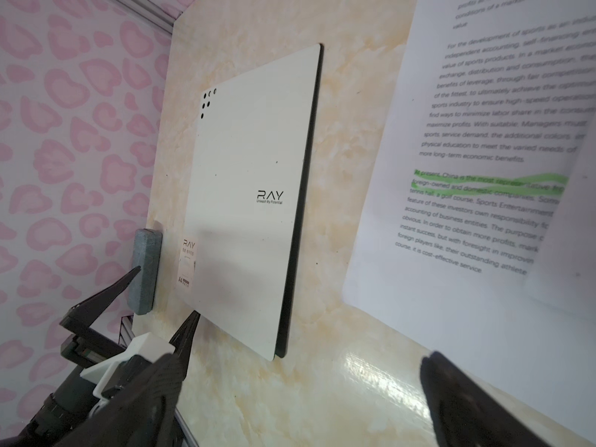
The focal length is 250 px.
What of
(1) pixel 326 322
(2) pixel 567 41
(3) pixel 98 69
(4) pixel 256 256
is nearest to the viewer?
(2) pixel 567 41

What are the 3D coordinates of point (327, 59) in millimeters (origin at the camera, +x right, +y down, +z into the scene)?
(30, -154, 252)

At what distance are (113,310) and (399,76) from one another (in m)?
0.803

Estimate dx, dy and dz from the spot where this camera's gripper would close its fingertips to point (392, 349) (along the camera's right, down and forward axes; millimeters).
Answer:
(70, 37, 90)

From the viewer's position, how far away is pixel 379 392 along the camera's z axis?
0.189 m

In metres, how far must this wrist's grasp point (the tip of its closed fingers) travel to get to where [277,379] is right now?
0.197

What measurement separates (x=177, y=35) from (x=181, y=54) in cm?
7.1

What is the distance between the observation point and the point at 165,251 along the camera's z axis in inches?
19.99

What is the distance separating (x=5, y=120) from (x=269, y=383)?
685 mm

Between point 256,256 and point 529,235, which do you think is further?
point 256,256

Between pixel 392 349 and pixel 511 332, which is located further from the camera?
pixel 392 349

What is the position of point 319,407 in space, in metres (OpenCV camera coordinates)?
(0.019, 0.155, 0.224)

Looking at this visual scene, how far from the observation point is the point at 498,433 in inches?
2.33

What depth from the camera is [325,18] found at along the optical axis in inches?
10.21

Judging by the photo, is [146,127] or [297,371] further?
[146,127]

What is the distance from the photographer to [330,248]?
0.230m

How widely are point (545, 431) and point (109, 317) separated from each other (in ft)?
2.722

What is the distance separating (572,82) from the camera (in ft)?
0.431

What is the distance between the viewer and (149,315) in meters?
0.541

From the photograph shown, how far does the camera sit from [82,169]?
0.584 meters

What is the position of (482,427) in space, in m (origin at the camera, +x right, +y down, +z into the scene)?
(0.047, 0.049, 0.064)

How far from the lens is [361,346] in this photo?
20.1 centimetres

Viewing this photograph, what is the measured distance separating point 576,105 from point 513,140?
0.091 ft

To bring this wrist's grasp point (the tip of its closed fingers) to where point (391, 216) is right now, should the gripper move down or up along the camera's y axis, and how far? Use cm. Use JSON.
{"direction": "up", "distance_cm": 5.5}

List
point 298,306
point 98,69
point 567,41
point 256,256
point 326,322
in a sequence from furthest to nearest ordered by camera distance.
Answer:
1. point 98,69
2. point 256,256
3. point 298,306
4. point 326,322
5. point 567,41

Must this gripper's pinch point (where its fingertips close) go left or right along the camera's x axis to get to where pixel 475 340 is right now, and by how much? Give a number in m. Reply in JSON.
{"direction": "right", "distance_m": 0.108}

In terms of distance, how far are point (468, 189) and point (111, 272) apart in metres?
0.780
